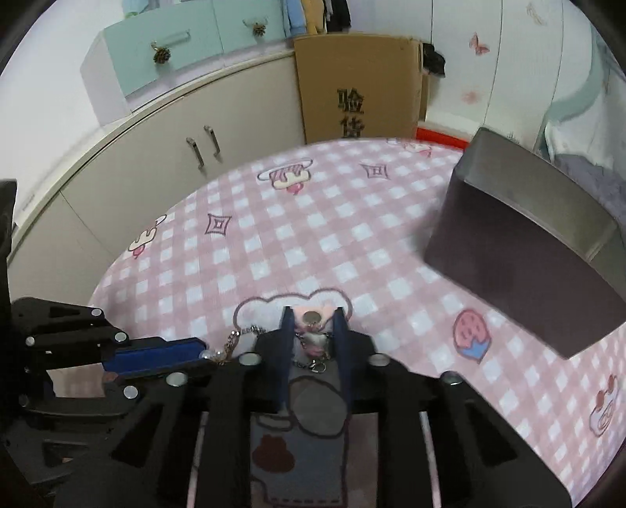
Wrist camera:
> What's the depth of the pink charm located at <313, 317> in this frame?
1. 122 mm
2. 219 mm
1
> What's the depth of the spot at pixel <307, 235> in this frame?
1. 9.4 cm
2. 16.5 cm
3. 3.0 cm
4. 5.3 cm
2
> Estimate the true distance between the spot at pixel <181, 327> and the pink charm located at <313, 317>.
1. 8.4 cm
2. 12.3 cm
1
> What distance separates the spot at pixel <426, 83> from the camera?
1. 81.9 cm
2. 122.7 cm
1
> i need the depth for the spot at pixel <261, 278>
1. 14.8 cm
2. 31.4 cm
1
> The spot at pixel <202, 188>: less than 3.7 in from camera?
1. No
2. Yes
1
